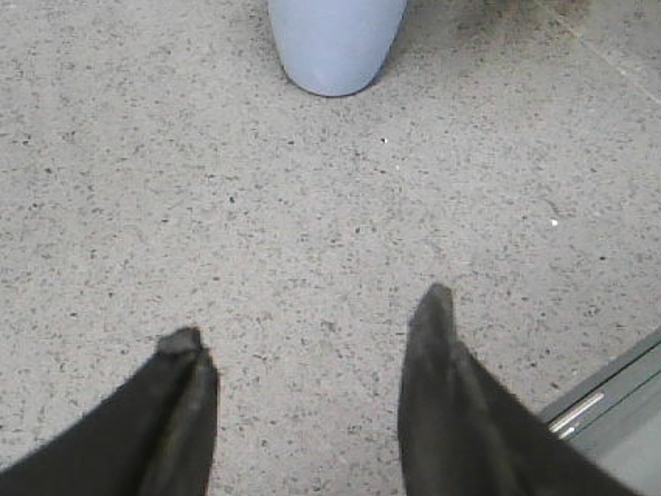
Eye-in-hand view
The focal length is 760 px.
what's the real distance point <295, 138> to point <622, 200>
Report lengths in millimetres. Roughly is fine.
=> 166 mm
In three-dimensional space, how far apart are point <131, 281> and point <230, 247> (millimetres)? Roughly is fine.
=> 46 mm
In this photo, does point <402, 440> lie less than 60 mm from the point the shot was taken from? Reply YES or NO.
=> NO
